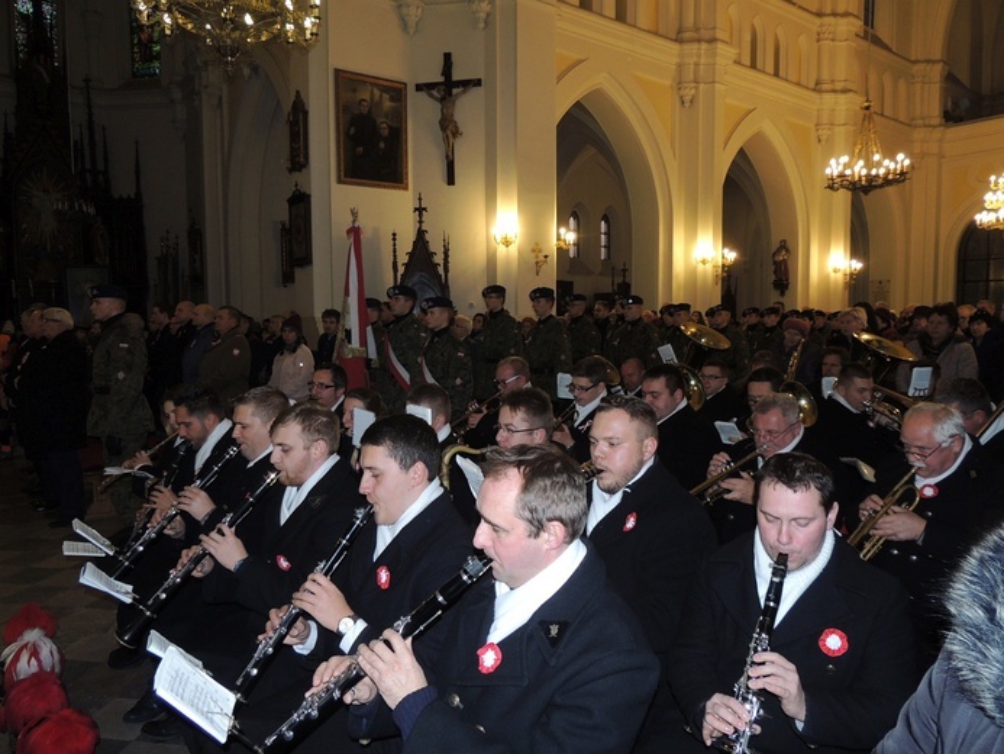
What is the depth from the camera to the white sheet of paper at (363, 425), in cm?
496.9
